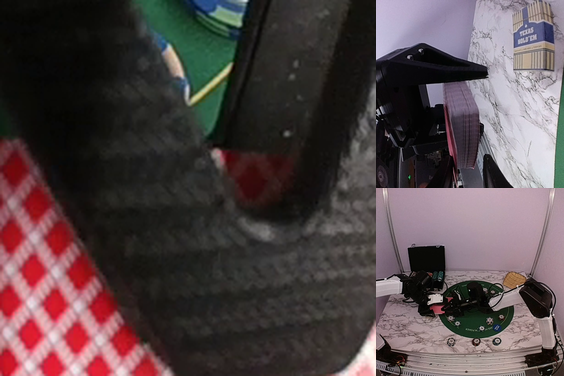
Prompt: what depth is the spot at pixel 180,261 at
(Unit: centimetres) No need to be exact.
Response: 4 cm.

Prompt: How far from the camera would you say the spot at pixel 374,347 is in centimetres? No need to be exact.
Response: 5 cm.

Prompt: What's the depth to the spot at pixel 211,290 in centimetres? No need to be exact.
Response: 4 cm.

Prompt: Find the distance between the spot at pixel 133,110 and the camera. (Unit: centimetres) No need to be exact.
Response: 4 cm.

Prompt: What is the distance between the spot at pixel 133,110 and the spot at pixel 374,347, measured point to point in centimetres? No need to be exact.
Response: 3 cm.

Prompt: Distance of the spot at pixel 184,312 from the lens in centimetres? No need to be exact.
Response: 4 cm.

